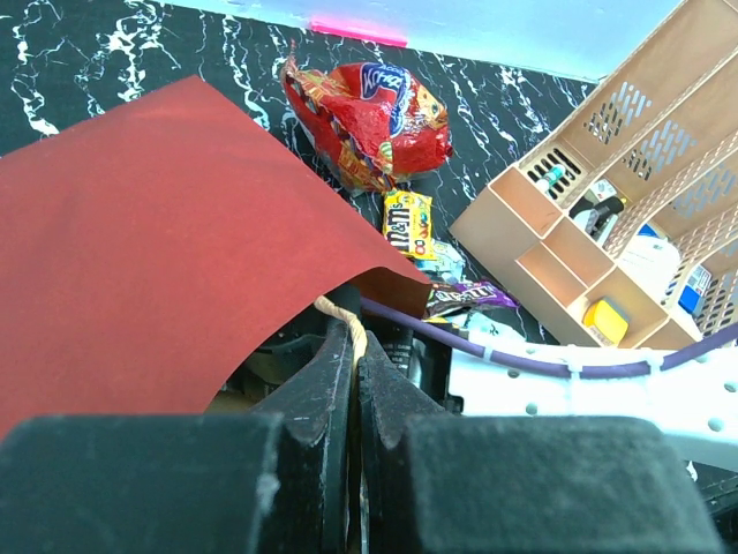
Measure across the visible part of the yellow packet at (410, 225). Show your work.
Real span ~ 5.4 cm
Opposite edges: (383, 225), (430, 225)
Span in the image = 430 - 383 = 47 px
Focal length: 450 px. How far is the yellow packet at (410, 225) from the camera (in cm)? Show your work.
Distance = focal length * real span / span in the image = 450 * 5.4 / 47 = 51.7 cm
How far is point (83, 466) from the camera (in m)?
0.03
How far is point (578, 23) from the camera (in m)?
0.79
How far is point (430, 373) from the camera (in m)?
0.27
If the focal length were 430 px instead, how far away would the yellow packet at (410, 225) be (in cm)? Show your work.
Distance = focal length * real span / span in the image = 430 * 5.4 / 47 = 49.4 cm
